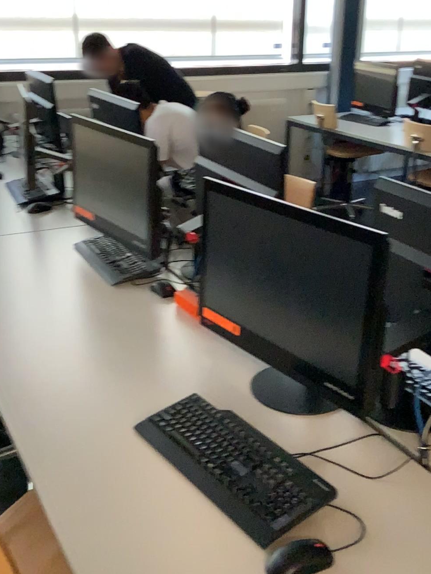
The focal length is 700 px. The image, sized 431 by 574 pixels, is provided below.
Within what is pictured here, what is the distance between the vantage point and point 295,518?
1241 mm

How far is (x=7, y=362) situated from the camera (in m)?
1.79

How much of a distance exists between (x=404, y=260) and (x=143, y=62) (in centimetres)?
336

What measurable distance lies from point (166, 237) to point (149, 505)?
47.3 inches

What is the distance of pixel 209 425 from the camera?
1.50m

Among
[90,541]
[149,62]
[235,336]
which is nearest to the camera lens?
[90,541]

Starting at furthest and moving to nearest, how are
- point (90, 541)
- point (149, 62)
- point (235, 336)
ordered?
point (149, 62)
point (235, 336)
point (90, 541)

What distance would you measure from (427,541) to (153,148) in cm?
149

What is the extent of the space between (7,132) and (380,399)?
125 inches

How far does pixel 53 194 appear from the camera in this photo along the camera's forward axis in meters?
3.22

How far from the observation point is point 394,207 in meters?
1.68

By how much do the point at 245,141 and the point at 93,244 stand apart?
0.72 meters

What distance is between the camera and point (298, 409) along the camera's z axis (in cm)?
161

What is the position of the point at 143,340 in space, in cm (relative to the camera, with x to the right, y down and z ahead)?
(-20, 15, 195)

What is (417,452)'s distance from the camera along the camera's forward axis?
4.80 ft

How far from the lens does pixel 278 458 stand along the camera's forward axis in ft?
4.56

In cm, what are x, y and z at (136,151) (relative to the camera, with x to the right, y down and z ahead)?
(-26, -45, 235)

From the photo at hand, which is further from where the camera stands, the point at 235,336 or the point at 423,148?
the point at 423,148

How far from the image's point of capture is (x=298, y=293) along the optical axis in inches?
59.6

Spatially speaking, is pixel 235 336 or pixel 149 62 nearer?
pixel 235 336

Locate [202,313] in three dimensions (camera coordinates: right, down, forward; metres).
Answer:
(-0.04, 0.08, 2.02)

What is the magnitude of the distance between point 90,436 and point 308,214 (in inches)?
26.1
